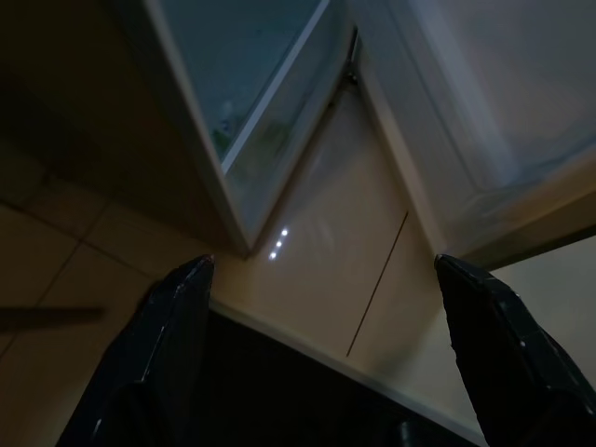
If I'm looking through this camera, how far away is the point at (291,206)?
30.3 inches.
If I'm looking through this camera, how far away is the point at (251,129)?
20.3 inches.
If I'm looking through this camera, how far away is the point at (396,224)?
30.4 inches.
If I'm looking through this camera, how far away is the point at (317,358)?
27.7 inches.
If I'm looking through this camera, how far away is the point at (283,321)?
28.2 inches.
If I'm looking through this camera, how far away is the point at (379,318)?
28.8 inches.
